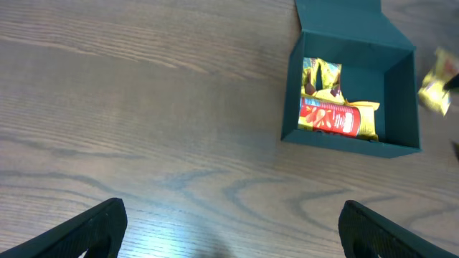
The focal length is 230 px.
gripper right or left of the box near [351, 36]?
left
Answer left or right: which side of the packet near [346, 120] is the hand on in the photo?
left
Tell me whether the box near [351, 36] needs to go down or up in the image to reach the packet.
down
So if the arm pushes the gripper 7 inches forward, do the fingertips end up past the box near [351, 36] or not?
no
